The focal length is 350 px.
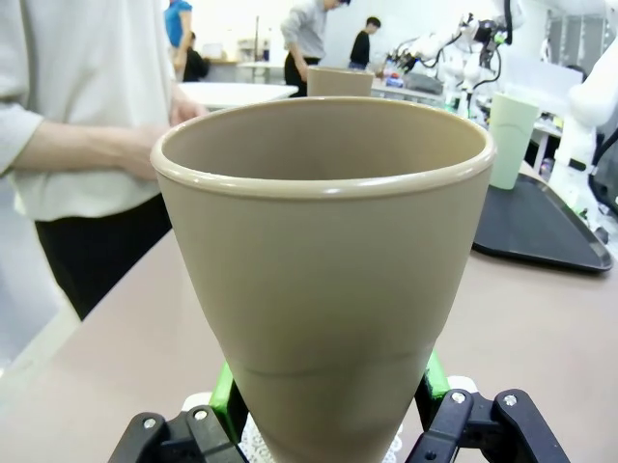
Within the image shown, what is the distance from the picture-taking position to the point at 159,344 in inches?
8.84

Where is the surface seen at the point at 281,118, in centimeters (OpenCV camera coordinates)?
(-0.9, -4.0, 11.3)

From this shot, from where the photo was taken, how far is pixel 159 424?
8.4cm

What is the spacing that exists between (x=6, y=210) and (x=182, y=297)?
108.18 inches

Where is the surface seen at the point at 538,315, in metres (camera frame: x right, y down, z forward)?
(0.215, 0.073, 0.274)

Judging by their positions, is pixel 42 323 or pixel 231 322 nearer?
pixel 231 322

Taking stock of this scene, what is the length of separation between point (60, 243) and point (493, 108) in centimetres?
74.7

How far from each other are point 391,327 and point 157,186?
1.820 feet

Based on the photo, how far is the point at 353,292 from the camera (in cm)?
6.2

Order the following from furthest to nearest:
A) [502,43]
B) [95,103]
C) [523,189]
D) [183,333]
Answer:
1. [502,43]
2. [523,189]
3. [95,103]
4. [183,333]

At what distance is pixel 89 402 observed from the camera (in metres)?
0.173

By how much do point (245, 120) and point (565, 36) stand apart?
5.767m

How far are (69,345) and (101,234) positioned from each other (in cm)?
34.0

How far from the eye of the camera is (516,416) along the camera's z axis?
0.254 ft

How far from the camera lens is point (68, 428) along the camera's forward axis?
153 mm

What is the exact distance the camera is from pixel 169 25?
8.853 feet

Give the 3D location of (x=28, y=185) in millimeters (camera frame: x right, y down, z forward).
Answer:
(-412, -77, 399)

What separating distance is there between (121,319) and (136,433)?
18.7 centimetres

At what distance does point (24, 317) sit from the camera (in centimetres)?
122.6

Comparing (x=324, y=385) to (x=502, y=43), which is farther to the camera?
(x=502, y=43)

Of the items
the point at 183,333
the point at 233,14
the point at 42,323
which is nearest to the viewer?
the point at 183,333

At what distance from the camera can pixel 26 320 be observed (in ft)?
3.998

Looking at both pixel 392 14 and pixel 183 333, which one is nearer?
pixel 183 333
